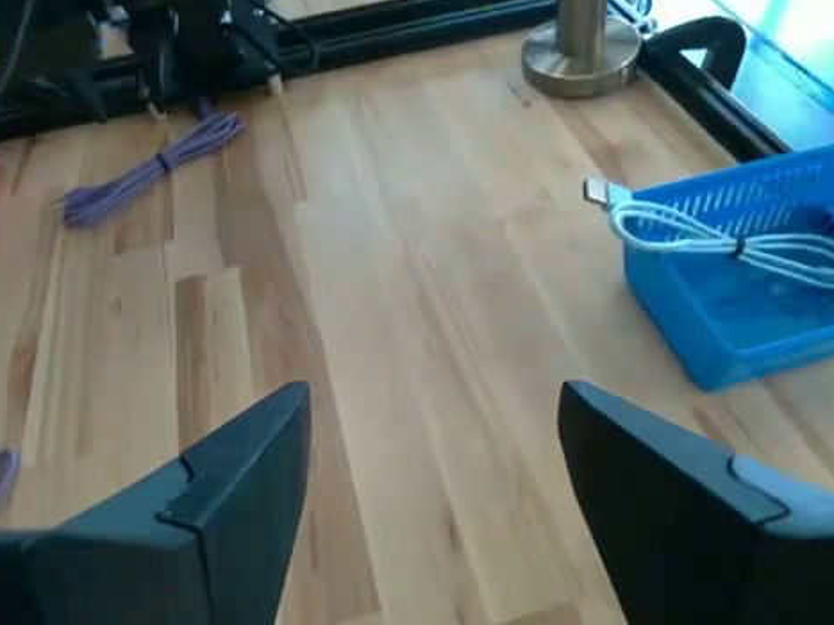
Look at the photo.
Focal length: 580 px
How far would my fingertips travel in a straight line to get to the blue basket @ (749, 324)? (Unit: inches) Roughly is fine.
12
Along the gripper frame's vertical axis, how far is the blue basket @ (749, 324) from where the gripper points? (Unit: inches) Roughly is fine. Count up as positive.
-3
